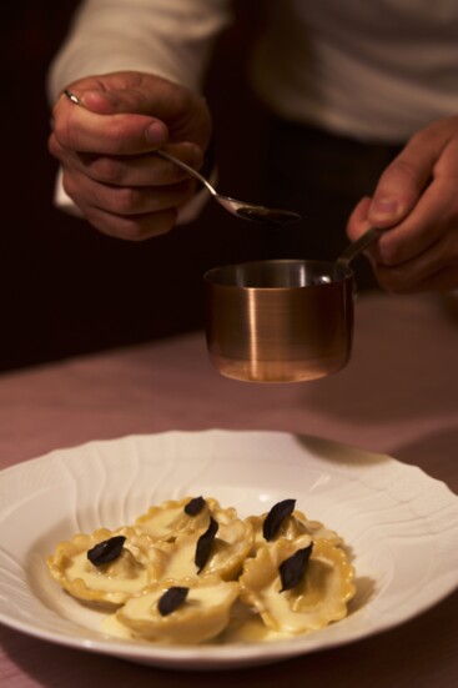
How far from point (x=399, y=473) is the copper saucepan located at (x=282, y=316)? Measure in centimeters.
=> 13.1 cm
Please estimate how far point (x=176, y=135) lies from point (x=84, y=508). Measure in centimeters.
=> 31.0 cm
Report the depth value at point (x=84, y=508). Measure in centimeters.
=> 97.4 cm
What's the depth to the copper saucepan? Measure in centimeters.
=> 92.0 cm
At what distance from the camera does point (x=176, y=135) appear? Measure in centimeters.
=> 115.5 cm
Which is at a greater distance from the camera, point (x=105, y=221) or point (x=399, y=473)?
=> point (x=105, y=221)
